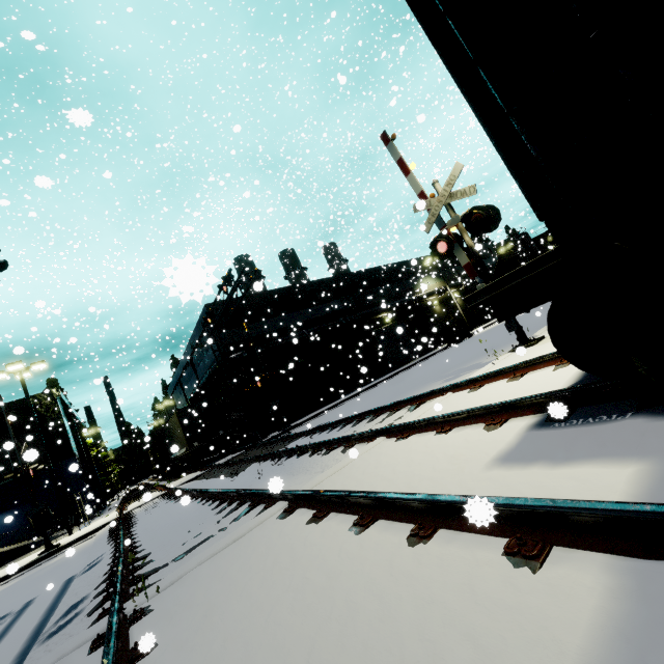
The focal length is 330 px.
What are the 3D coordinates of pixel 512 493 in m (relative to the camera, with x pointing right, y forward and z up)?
(1.26, 2.33, -1.13)

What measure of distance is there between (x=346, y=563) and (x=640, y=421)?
2.42 m

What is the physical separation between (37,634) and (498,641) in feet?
23.6

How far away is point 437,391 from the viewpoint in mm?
7363

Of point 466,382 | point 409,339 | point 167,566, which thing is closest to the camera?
point 167,566

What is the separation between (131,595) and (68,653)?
29.2 inches

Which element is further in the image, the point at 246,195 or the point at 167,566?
the point at 246,195

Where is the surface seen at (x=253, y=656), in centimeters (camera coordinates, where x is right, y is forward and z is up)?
(-45, 192, -188)

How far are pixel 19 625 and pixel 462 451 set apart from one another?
860cm

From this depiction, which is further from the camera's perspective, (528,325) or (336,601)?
(528,325)

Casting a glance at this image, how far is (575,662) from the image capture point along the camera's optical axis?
115cm

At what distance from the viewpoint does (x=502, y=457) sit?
2934 millimetres

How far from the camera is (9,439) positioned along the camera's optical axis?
25.5m

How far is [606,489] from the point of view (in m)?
1.92

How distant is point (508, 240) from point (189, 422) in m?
63.4

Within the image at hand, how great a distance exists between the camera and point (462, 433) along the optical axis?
4.09 meters

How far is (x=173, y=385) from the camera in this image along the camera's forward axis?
44031 millimetres

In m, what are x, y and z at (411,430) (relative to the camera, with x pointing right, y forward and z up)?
(1.25, 5.21, -1.54)

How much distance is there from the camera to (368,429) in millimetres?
8008

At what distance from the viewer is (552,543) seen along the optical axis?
5.56 ft

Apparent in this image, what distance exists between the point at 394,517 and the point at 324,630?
3.39 ft

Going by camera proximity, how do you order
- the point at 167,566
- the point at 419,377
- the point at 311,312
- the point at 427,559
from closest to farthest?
1. the point at 427,559
2. the point at 167,566
3. the point at 419,377
4. the point at 311,312

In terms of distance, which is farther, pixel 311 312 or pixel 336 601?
pixel 311 312
